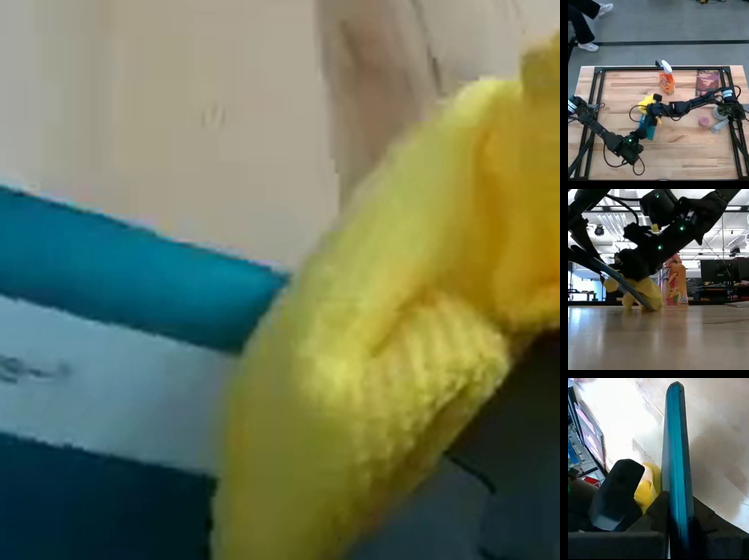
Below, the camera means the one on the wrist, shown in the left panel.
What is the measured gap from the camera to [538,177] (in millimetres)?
99

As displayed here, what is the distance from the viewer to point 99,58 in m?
0.21

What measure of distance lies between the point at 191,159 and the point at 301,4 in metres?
0.05

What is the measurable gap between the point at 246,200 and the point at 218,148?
0.046 ft

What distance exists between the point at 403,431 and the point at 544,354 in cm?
1.7

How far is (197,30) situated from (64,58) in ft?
0.09

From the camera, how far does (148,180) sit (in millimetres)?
196

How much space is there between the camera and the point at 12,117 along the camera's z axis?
20.2 cm

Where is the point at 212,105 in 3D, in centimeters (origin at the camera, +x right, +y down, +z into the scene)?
(-1.3, -3.7, 20.8)

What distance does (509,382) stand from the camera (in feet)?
0.29

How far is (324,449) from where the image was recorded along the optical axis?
93 mm

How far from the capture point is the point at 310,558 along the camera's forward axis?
0.09m

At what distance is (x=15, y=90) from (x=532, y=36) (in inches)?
4.61

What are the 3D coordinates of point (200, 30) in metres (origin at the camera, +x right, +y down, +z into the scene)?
(-0.017, -0.056, 0.218)

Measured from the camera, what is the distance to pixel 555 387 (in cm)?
8.7

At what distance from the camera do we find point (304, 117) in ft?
0.68

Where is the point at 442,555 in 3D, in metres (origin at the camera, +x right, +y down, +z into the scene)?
(0.011, 0.018, 0.061)
